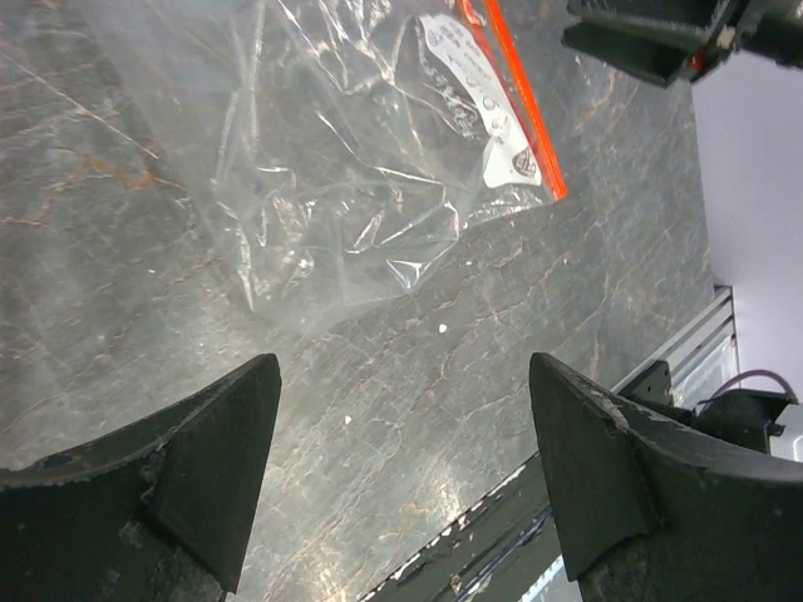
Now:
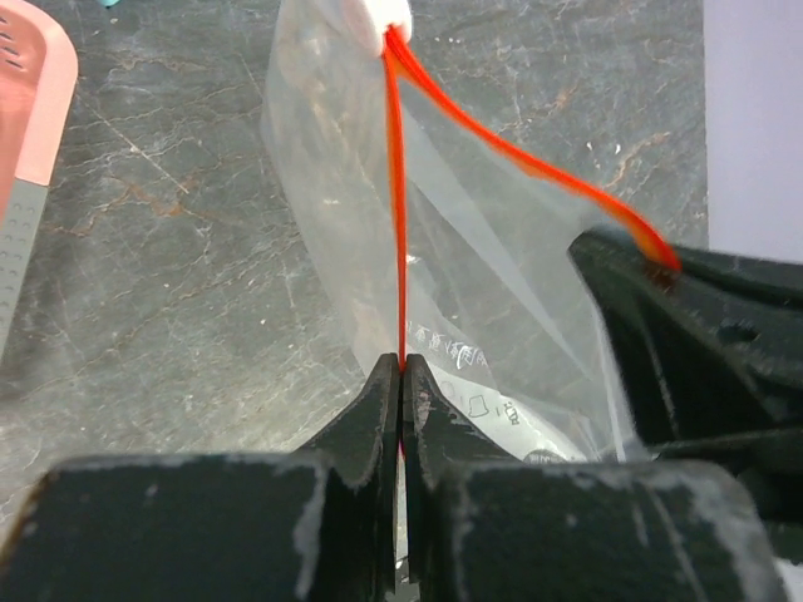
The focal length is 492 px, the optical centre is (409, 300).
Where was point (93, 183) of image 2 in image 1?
[39, 158]
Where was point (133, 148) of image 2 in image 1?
[80, 109]
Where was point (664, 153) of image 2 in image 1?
hidden
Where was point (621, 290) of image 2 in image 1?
moved
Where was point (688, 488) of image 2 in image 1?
on the gripper
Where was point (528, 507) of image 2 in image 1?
on the gripper
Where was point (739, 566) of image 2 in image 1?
on the gripper
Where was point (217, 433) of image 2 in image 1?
hidden
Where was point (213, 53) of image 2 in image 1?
out of view
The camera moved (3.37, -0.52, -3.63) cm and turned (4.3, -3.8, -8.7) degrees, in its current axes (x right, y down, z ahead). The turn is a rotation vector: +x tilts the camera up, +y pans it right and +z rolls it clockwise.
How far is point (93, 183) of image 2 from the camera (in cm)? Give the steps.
In image 1: (39, 158)
Lens distortion: small
Without the rotation = (39, 158) rotated by (-4.3, 3.8, 8.7) degrees = (116, 154)
Parallax in y = 154 - 183 = -29 px
Pixels from centre = 154 - 300 = -146 px
Depth = (focal length · move down - pixels from centre · move ahead) / parallax = (492 · (-0.52) - (-146) · (-3.63)) / (-29) = (-255.84 - 529.98) / (-29) = -785.82 / (-29) = 27.1 cm
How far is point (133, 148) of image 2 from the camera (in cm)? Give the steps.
In image 1: (80, 109)
Lens distortion: small
Without the rotation = (80, 109) rotated by (-4.3, 3.8, 8.7) degrees = (161, 115)
Parallax in y = 115 - 148 = -33 px
Pixels from centre = 115 - 300 = -185 px
Depth = (focal length · move down - pixels from centre · move ahead) / parallax = (492 · (-0.52) - (-185) · (-3.63)) / (-33) = (-255.84 - 671.55) / (-33) = -927.39 / (-33) = 28.1 cm
